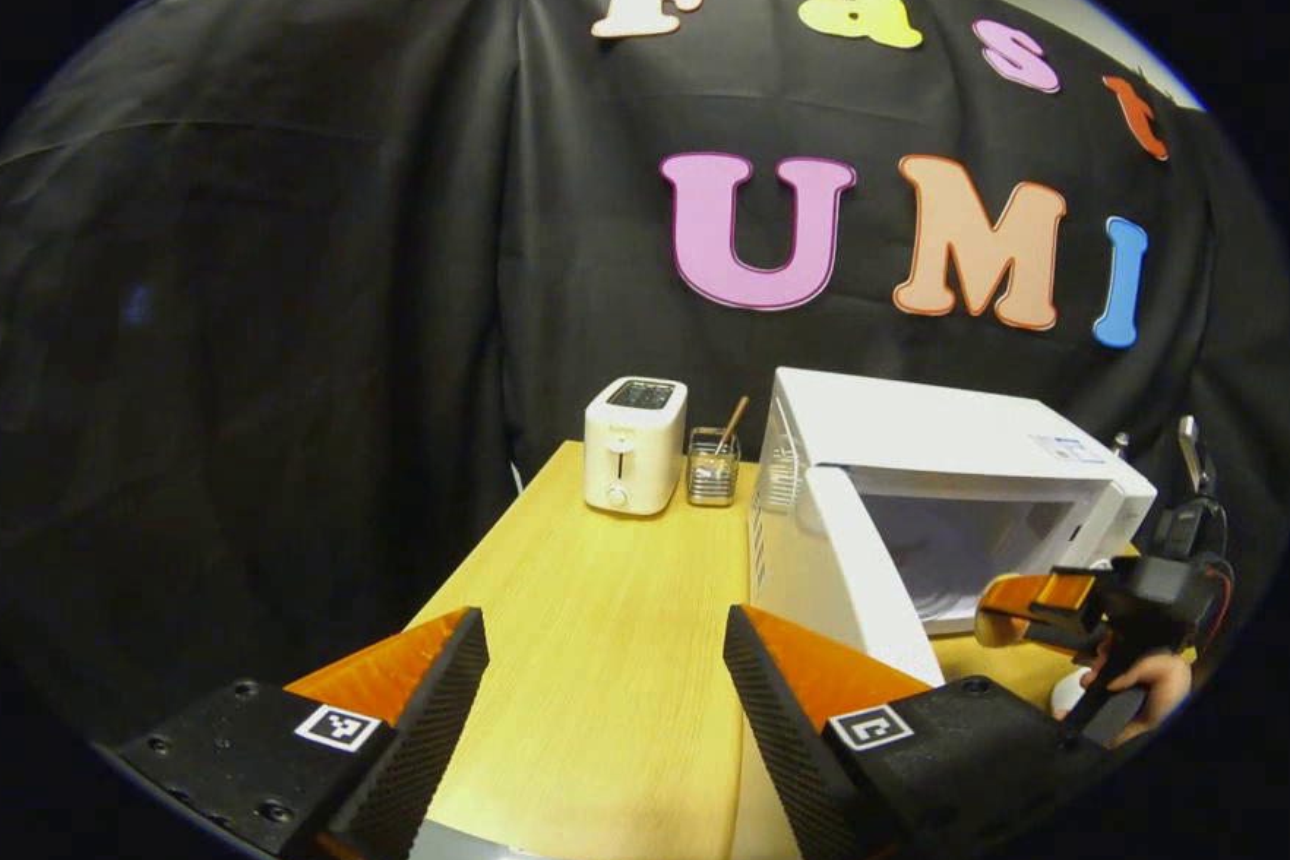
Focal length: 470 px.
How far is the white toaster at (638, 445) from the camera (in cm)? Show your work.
Physical span: about 13.1 cm
Edge pixels: (583, 442), (683, 448)
Span in pixels = sqrt((683 - 583)^2 + (448 - 442)^2) = 100 px
Distance from the camera = focal length * physical span / span in pixels = 470 * 13.1 / 100 = 61.6 cm
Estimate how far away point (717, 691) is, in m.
0.34
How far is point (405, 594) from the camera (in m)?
0.66
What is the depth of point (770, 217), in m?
0.66
